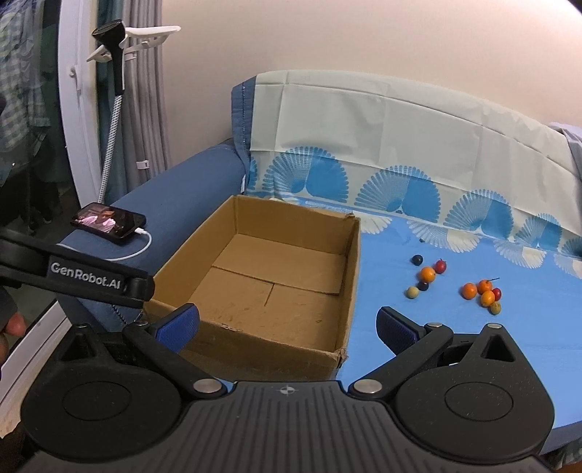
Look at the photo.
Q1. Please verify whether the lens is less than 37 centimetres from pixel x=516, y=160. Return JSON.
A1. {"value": false}

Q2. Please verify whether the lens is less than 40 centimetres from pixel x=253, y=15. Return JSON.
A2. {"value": false}

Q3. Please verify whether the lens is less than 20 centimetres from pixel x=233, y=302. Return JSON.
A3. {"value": false}

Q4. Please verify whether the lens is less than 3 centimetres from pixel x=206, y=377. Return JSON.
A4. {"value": false}

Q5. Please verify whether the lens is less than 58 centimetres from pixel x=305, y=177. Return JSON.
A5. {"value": false}

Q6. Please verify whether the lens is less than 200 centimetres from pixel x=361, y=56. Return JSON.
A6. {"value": true}

